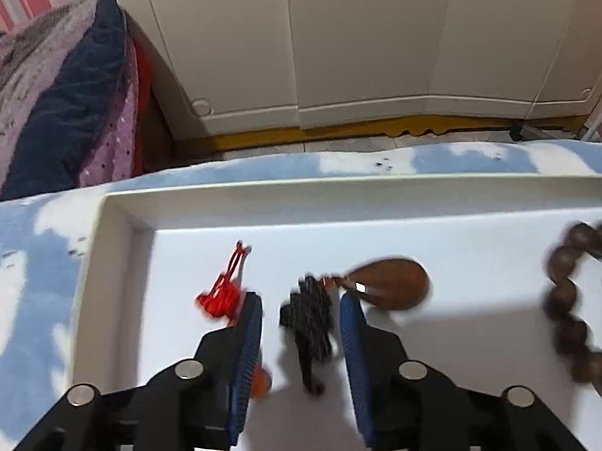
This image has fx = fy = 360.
Would the claim 'the red knot charm @ 221,295 sits to the left of the brown teardrop pendant @ 390,289 from the camera's view' be a mistake?
Answer:
no
Would the test x < width / 2 evaluate to true for the white tray @ 125,245?
Answer:
yes
Reading this photo right to left, which comes first, the red knot charm @ 221,295 or the brown teardrop pendant @ 390,289?
Answer:
the brown teardrop pendant
